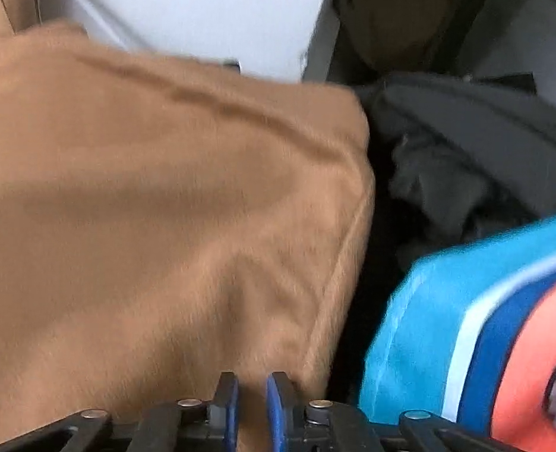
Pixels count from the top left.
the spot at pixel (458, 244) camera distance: 0.200 m.
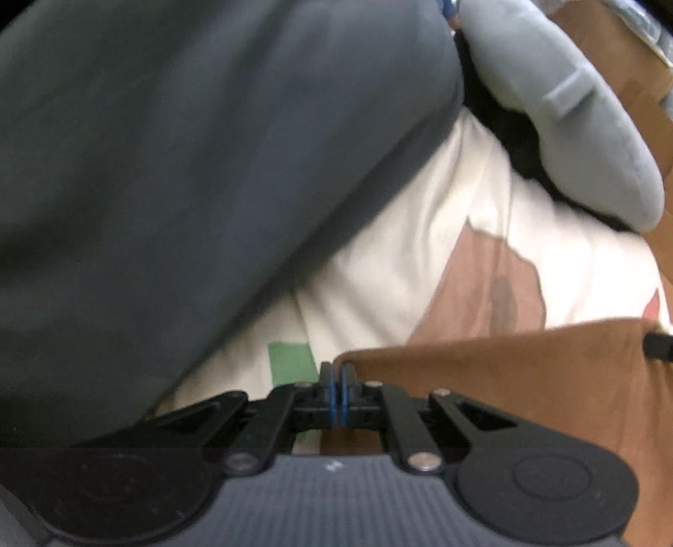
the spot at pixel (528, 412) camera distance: 0.123 m.
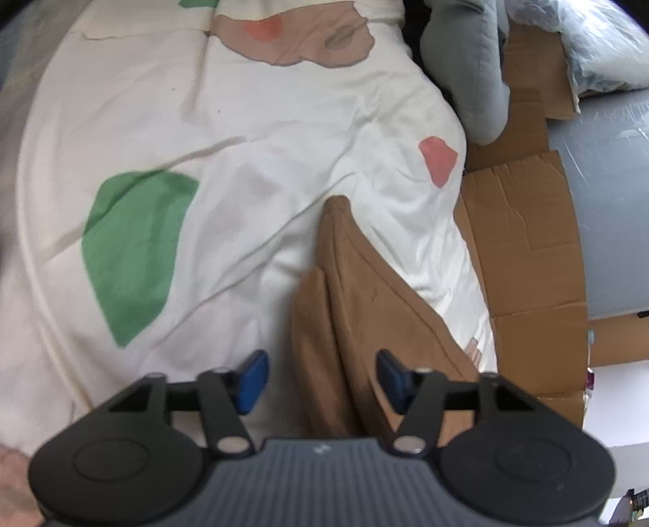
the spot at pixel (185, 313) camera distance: 0.127 m.
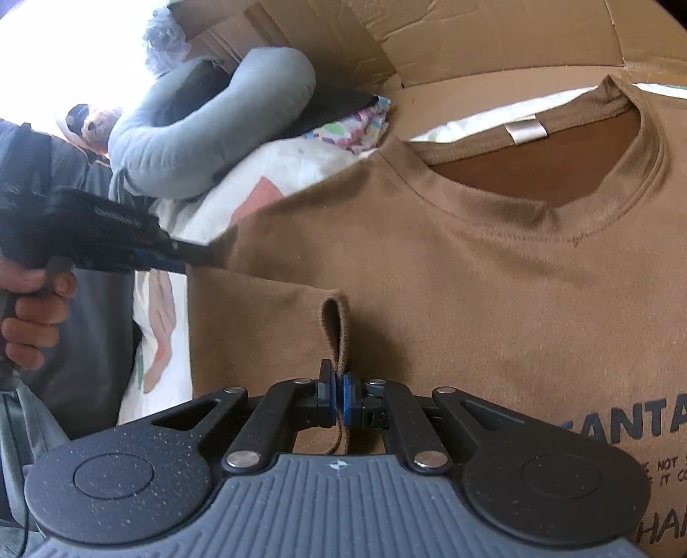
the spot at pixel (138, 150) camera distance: 0.276 m.
